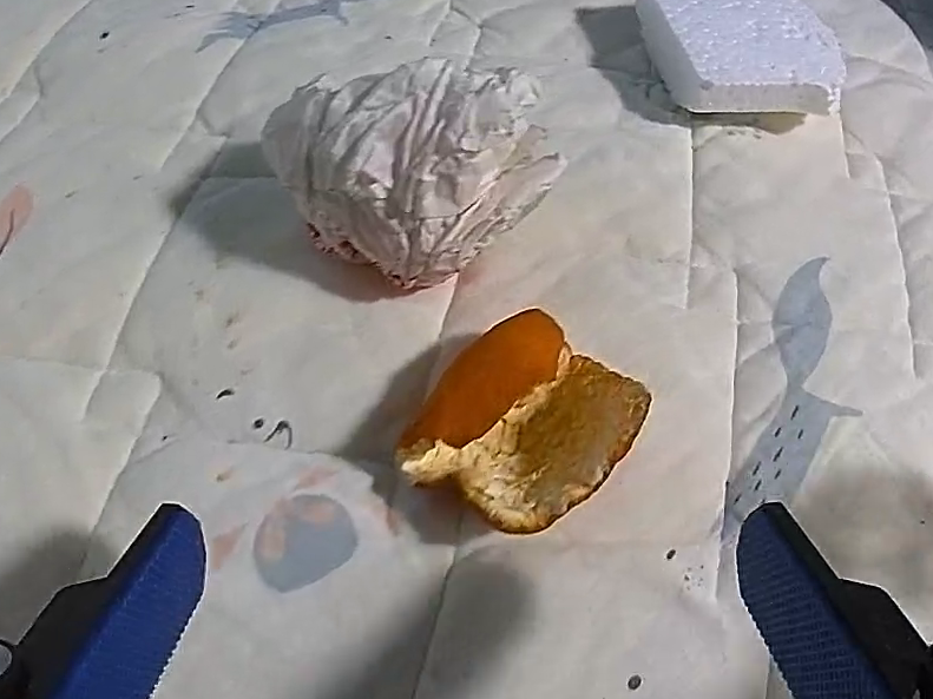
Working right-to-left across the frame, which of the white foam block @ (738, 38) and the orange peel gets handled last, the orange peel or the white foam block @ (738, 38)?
the orange peel
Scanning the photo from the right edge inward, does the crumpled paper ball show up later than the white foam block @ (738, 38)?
yes
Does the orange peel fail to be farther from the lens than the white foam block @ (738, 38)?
yes
